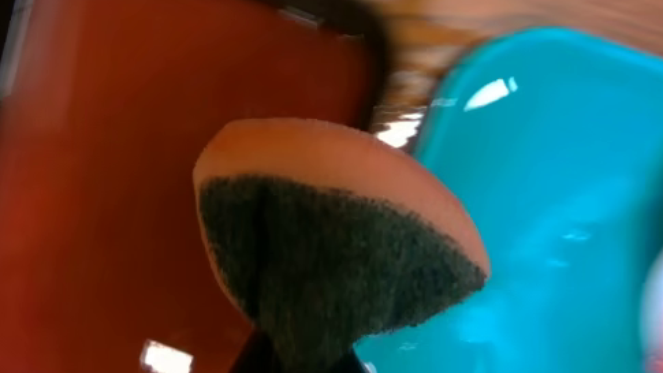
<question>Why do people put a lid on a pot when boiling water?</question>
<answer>The lid keeps heat in, so the water boils faster.</answer>
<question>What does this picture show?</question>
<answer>A two-tone orange and dark green piece that looks like a sponge is in front of a reddish tray and a bright turquoise tray.</answer>
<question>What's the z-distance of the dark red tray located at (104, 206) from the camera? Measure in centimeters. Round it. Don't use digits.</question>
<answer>Twenty-two centimetres.</answer>
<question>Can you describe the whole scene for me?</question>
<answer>A squeezed-looking piece with a smooth orange part and a rough dark green part is in the foreground. Behind it, a shiny reddish tray with a dark rim is on the left and a glossy turquoise tray is on the right. A bit of brown, wood-like surface shows between and above them.</answer>
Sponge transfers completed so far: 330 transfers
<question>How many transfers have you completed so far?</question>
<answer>330 transfers</answer>
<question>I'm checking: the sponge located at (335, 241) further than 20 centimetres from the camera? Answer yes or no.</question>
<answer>No.</answer>
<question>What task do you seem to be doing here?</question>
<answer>I seem to be moving a sponge-like piece over or between two trays.</answer>
